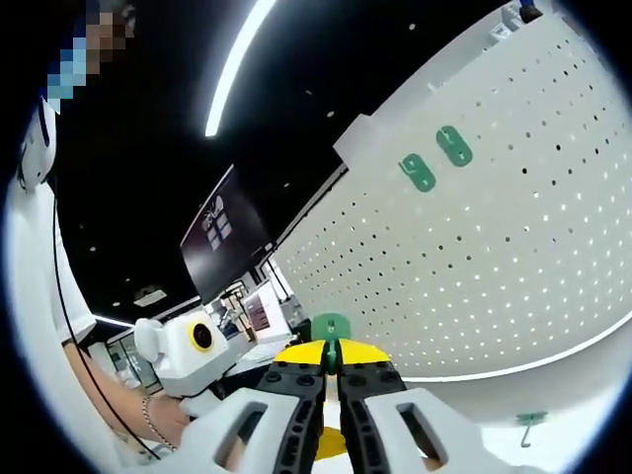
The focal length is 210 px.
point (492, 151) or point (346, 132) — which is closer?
point (492, 151)

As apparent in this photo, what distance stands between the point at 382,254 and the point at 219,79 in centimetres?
174.8

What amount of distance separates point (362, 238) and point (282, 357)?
231 millimetres

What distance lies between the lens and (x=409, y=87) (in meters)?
2.031

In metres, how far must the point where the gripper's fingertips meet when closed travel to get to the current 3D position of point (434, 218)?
0.160

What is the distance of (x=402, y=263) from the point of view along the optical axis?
0.857ft

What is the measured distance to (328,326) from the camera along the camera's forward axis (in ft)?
0.418

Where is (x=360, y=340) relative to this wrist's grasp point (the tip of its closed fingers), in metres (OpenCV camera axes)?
(0.053, 0.139, 0.252)

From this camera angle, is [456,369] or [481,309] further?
[456,369]

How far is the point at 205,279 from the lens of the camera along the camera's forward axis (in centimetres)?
83.0

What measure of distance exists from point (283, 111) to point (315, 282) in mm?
2556

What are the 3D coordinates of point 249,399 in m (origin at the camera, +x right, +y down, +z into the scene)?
(-0.025, 0.049, 0.048)

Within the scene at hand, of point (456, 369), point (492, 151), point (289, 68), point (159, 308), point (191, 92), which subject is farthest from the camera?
point (159, 308)

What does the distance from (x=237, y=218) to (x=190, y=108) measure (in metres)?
1.853

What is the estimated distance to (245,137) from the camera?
91.46 inches

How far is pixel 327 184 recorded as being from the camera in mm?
3860

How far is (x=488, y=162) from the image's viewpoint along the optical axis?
0.488 ft

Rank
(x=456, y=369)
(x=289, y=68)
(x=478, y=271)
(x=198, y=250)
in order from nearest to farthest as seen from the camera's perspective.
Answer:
(x=478, y=271) → (x=456, y=369) → (x=198, y=250) → (x=289, y=68)

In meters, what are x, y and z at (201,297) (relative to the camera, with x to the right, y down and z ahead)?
(-0.623, 0.273, 0.869)

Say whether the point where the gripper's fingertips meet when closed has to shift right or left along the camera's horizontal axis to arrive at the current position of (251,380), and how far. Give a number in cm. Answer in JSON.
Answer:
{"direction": "left", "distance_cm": 8.0}

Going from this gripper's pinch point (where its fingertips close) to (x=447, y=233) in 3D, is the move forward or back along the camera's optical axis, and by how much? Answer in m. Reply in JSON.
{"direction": "forward", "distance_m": 0.079}

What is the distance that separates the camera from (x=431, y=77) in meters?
1.769

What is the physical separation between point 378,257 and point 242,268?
1.903 ft

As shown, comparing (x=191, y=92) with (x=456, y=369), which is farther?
(x=191, y=92)

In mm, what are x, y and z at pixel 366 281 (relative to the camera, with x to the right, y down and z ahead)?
(60, 61, 317)

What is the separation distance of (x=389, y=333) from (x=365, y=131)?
294.5cm

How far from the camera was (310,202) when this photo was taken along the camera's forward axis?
13.936 feet
